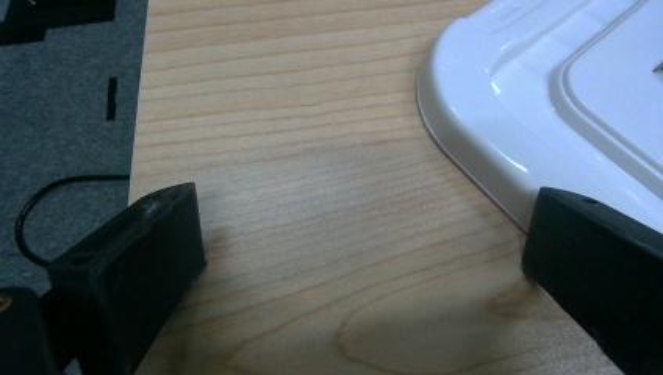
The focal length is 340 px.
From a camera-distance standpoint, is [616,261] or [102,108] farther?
[102,108]

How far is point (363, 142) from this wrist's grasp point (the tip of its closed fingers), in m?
0.023

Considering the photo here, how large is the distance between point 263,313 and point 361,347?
28 millimetres

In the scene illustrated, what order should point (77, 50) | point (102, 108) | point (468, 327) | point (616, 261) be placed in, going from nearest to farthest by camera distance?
1. point (616, 261)
2. point (468, 327)
3. point (102, 108)
4. point (77, 50)

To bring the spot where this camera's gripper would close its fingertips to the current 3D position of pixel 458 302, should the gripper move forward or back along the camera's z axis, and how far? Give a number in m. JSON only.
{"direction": "back", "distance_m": 0.019}

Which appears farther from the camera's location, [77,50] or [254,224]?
[77,50]

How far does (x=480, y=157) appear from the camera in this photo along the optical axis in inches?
4.05

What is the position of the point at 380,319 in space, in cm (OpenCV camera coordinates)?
(1.3, 3.6, 9.3)

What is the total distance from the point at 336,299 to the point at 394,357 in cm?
2.1

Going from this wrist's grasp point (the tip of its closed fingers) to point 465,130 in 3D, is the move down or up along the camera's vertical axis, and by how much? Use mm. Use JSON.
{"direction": "up", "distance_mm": 25}

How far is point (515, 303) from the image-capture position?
9.4 centimetres

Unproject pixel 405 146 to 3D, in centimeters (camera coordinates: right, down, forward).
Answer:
(2.5, -1.4, 11.6)

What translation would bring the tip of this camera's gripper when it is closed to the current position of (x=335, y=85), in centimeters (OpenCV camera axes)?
(-0.8, -4.6, 1.3)

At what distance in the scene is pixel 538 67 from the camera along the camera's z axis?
4.74 inches

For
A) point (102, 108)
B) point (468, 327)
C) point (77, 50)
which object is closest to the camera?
point (468, 327)

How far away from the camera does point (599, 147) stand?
0.353 feet

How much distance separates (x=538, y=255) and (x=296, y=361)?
66mm

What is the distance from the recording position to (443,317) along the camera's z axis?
93 mm

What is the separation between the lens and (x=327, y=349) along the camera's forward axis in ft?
0.294

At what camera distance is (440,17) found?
0.142m

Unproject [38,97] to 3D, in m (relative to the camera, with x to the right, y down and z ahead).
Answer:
(-0.785, -0.242, 0.901)

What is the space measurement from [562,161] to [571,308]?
0.047 meters

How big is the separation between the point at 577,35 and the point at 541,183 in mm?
73

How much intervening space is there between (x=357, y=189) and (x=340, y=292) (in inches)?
1.28

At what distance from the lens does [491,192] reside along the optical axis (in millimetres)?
106

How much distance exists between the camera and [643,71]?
0.381ft

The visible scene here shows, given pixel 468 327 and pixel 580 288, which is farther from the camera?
pixel 468 327
